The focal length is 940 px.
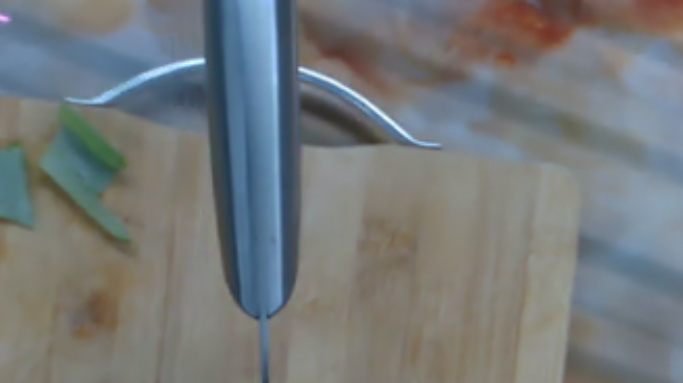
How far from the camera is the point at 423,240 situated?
0.331 metres

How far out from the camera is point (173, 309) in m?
0.318

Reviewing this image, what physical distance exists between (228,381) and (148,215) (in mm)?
64

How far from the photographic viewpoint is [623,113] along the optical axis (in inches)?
14.33

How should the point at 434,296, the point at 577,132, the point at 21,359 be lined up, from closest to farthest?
the point at 21,359
the point at 434,296
the point at 577,132

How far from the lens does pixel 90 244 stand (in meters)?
0.316

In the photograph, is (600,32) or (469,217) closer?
(469,217)

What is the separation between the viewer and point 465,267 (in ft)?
1.089

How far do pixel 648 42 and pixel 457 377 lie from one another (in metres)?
0.147

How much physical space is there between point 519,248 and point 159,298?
0.417ft

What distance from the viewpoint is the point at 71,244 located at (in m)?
0.315

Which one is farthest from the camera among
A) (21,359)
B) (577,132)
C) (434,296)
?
(577,132)

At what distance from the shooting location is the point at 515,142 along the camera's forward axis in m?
0.357

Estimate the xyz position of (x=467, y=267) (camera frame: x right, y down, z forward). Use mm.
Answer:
(44, 27, 332)

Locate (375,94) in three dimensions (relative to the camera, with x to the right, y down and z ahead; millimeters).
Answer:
(13, -35, 351)

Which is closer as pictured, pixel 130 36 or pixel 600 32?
pixel 130 36

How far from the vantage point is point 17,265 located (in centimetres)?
31.2

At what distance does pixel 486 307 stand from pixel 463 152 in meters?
0.055

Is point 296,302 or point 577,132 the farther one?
point 577,132

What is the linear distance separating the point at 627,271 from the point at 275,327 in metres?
0.136

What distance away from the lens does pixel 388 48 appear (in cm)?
35.4

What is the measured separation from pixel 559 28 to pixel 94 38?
0.171 metres

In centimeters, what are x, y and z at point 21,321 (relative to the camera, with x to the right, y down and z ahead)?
(-10.8, 4.4, 31.1)
